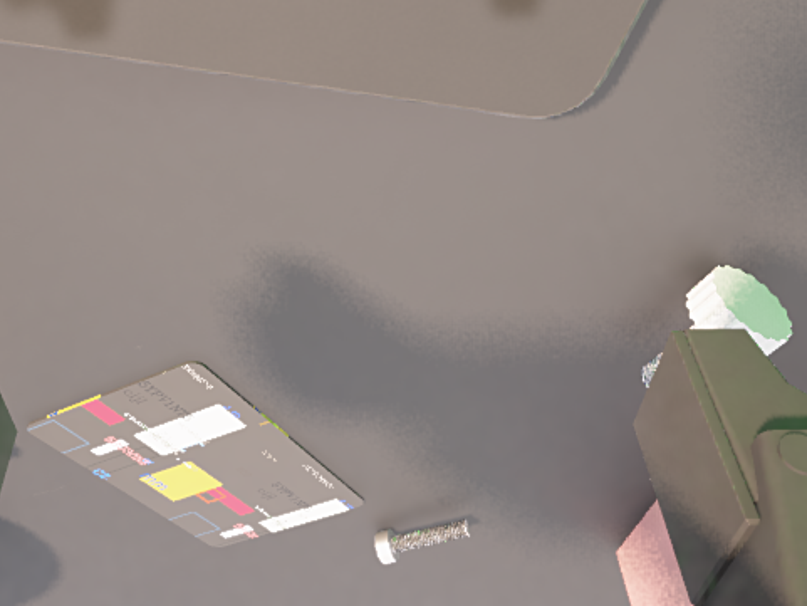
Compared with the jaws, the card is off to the left.
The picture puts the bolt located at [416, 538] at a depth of 26 cm.
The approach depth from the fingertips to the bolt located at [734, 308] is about 5 cm.
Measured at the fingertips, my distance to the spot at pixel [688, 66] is 9 cm.
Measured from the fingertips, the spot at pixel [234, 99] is 6 cm away.
